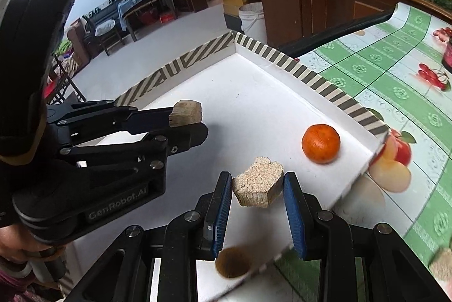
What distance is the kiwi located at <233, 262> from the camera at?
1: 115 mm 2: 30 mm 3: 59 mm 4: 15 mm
1
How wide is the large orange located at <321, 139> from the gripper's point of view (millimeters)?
31 mm.
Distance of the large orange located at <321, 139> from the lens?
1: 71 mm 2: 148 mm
2
